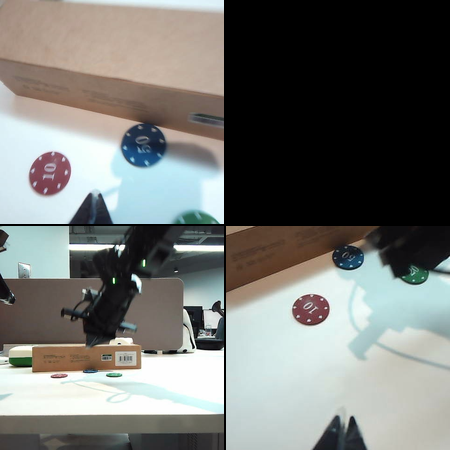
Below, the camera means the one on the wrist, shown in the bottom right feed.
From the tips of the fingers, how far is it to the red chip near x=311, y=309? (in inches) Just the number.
8.9

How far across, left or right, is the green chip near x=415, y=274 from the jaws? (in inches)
2.3 right

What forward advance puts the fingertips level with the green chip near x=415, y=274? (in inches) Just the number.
10.3

